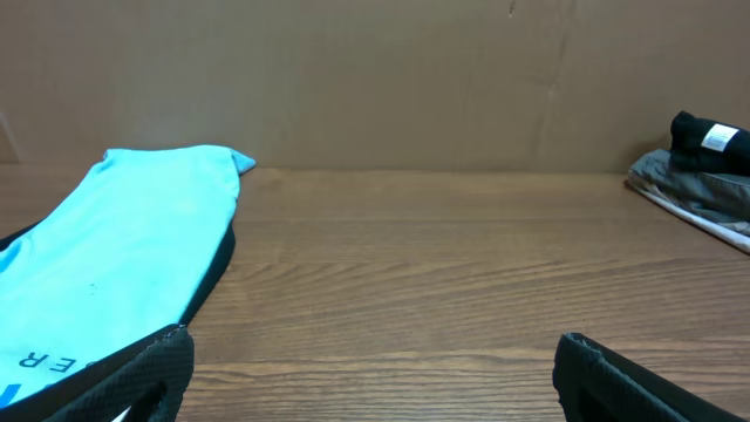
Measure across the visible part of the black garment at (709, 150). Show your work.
Real size ≈ 7.1 cm
Endpoints: (708, 171), (712, 121)
Size in pixels = sqrt((712 - 708)^2 + (171 - 121)^2) = 50 px
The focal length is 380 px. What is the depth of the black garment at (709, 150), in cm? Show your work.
Depth = focal length * real size / size in pixels = 380 * 7.1 / 50 = 54.0 cm
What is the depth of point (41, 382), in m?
0.232
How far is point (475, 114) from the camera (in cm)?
61.4
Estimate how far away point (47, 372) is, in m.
0.239
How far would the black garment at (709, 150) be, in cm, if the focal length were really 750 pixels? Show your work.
Depth = focal length * real size / size in pixels = 750 * 7.1 / 50 = 106.5 cm
